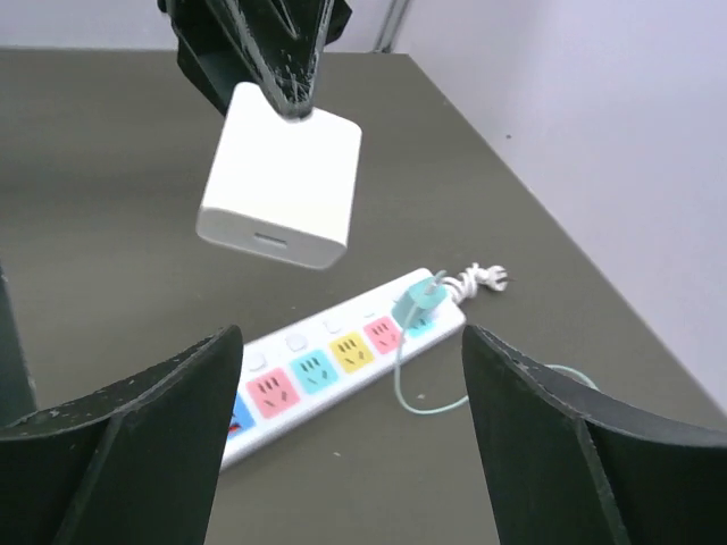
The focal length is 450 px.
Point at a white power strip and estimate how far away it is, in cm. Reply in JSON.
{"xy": [299, 369], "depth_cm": 38.6}
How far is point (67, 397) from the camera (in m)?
0.340
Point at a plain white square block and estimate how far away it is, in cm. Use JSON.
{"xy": [281, 184], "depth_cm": 15.9}
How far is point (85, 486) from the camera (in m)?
0.064
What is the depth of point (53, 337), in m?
0.360
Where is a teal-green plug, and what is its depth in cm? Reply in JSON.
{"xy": [423, 295], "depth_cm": 42.4}
